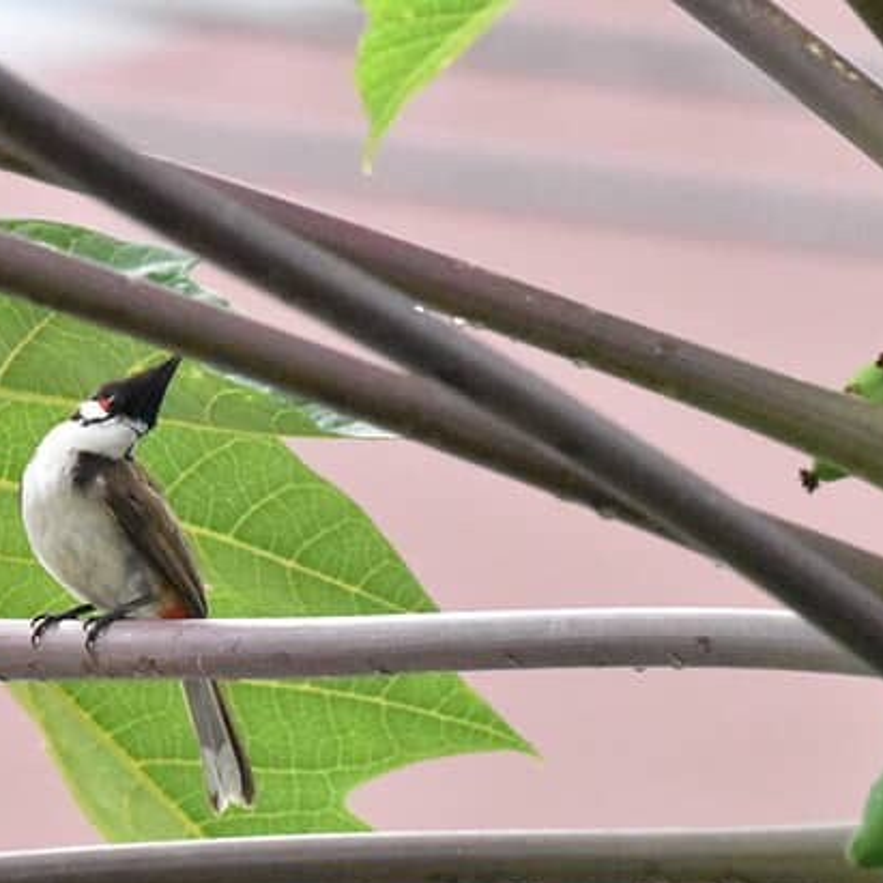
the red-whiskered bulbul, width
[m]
about 0.07 m
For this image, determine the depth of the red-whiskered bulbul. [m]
about 1.79 m
